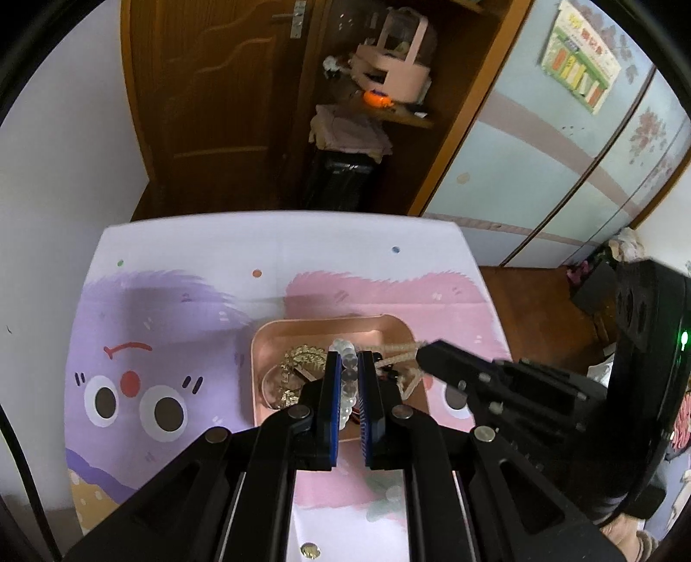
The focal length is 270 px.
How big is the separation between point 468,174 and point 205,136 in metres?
1.237

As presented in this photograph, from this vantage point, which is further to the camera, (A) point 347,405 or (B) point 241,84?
(B) point 241,84

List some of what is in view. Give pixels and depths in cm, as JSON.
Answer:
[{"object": "table", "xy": [277, 242], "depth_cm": 37.4}]

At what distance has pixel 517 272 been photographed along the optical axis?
4.921 feet

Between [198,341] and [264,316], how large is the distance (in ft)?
0.294

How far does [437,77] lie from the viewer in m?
0.578

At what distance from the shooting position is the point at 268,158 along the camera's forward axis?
1272 millimetres

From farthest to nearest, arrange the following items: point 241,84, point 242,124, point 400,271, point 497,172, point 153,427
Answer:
point 242,124
point 241,84
point 497,172
point 400,271
point 153,427

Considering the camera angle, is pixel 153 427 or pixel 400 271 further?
pixel 400 271

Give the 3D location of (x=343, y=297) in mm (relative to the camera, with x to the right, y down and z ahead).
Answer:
(-1, 5, 354)

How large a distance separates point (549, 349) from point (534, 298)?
0.352 m

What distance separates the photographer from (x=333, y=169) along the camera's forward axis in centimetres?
95.6

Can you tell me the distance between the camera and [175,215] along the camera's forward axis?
1.205 metres

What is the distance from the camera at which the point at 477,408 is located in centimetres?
10.0

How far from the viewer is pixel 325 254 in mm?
381

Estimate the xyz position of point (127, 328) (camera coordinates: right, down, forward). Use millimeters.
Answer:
(-287, 47, 263)

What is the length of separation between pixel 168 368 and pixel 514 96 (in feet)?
3.222

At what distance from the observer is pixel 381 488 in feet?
0.790
